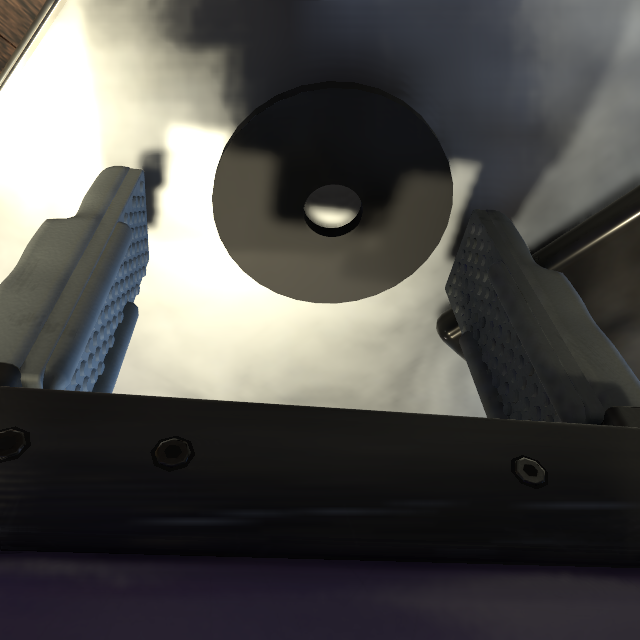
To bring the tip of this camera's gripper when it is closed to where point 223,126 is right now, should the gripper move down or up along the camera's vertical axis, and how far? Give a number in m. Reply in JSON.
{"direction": "up", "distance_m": 0.026}

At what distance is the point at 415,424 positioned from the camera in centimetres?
7.0

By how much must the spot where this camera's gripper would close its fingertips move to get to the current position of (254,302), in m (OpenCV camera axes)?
(-0.019, 0.018, 0.028)

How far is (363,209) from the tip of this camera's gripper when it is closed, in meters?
0.017

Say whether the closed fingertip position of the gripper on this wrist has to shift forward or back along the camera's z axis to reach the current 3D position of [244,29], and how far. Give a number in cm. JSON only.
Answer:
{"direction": "back", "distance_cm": 2.7}

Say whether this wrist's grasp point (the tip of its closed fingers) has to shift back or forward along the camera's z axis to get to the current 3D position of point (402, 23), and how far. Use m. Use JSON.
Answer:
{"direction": "back", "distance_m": 0.026}

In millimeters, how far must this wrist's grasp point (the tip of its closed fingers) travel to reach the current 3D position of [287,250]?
11

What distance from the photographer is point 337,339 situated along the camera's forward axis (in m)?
0.192

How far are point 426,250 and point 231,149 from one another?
2.53 inches

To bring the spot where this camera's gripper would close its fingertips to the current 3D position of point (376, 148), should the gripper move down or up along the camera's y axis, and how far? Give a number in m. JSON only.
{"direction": "up", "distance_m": 0.021}

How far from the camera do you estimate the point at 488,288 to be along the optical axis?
0.134 meters

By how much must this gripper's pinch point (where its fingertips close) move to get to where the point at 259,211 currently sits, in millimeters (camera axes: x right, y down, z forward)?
(-14, -6, 0)

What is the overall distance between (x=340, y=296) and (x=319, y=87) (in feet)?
0.213

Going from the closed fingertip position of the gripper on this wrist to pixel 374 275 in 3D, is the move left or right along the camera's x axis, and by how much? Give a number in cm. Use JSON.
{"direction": "right", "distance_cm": 2.0}

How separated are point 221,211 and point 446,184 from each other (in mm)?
63

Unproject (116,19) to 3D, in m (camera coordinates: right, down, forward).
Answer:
(-0.047, -0.069, 0.123)

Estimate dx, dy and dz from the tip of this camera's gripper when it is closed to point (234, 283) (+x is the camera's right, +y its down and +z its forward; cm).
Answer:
(-2.4, 1.2, 2.2)

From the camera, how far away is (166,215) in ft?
0.514

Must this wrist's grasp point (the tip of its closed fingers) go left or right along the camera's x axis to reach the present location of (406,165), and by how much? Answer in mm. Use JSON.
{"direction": "right", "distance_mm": 27}

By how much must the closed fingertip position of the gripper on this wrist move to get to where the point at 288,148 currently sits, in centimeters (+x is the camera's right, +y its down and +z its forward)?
(-0.5, -2.0, -1.2)
